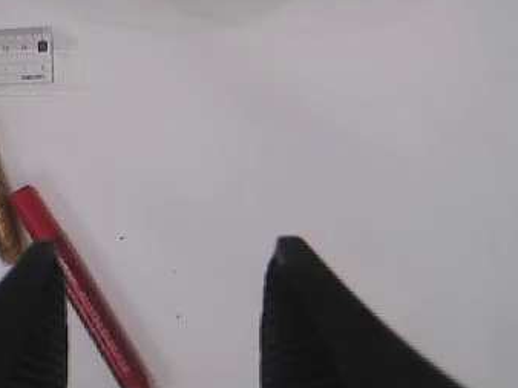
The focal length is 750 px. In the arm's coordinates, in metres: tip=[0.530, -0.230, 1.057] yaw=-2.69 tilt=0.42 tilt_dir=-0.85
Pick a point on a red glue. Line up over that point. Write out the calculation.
Red glue: pixel (81, 296)
Where the gripper would land: (211, 138)
Offset right in the picture ≈ -0.066 m
Offset up in the picture ≈ -0.081 m
Picture right, in the arm's axes = (cos(yaw), sin(yaw)) = (cos(-2.69), sin(-2.69)) = (-0.900, -0.436)
Picture up, in the arm's axes = (-sin(yaw), cos(yaw)) = (0.436, -0.900)
Move = offset right · picture right + offset up · picture up = -0.066 · (-0.900, -0.436) + (-0.081) · (0.436, -0.900) = (0.024, 0.102) m
Goal = tip + move = (0.530, -0.230) + (0.024, 0.102) = (0.554, -0.128) m
Length of the move = √(0.024² + 0.102²) = 0.105 m
Already lined up (within 0.02 m)? 0.105 ≥ 0.02, so no
